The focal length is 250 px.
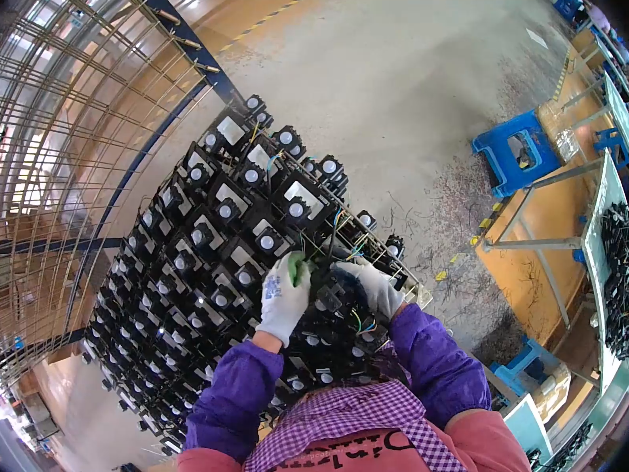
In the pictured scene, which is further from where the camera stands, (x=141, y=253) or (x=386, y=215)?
(x=386, y=215)

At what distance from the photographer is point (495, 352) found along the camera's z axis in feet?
3.713

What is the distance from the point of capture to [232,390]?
281mm

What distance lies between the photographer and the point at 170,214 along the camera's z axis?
0.489m

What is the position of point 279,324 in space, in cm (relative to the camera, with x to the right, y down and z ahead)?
(-5.0, 13.0, 34.0)

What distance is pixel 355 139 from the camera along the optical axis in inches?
48.48

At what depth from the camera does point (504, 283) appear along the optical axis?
1.135 meters

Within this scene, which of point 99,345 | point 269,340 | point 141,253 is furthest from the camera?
point 99,345

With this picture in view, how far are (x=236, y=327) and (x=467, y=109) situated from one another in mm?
1754

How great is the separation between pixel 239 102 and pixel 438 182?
3.569 ft

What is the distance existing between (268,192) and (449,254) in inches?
43.38

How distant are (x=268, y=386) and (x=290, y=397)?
18.4 centimetres

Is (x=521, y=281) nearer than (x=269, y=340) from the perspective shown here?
No

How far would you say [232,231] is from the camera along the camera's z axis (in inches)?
19.17

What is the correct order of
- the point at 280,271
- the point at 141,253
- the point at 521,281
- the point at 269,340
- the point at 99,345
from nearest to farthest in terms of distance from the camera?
the point at 269,340 < the point at 280,271 < the point at 141,253 < the point at 99,345 < the point at 521,281

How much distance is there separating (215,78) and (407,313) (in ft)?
1.983

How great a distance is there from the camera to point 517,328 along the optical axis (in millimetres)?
1120

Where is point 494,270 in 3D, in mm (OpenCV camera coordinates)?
(1069, 200, 1151)

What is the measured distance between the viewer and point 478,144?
43.62 inches

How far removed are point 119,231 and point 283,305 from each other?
6.219 ft

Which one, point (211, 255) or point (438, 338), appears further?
point (211, 255)

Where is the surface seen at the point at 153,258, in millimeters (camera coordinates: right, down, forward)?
(-399, 55, 512)

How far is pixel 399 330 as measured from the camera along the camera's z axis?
36.2 centimetres
